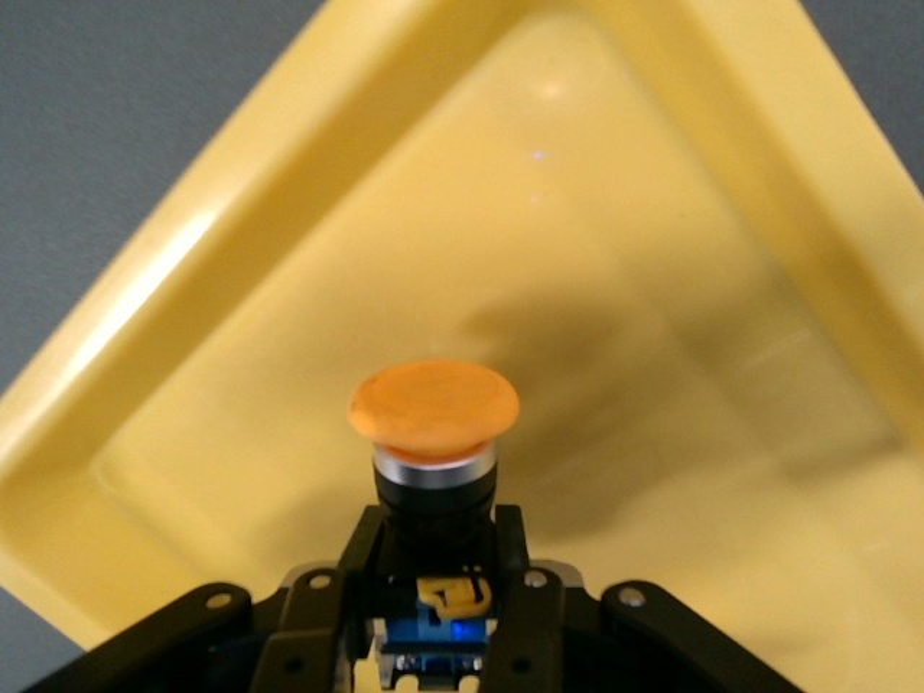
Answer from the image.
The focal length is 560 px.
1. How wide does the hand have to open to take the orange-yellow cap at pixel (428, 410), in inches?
1.5
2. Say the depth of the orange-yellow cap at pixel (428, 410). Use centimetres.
12.3
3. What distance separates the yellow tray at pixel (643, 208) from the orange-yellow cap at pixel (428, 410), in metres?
0.074
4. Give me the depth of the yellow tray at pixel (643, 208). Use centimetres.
14.0
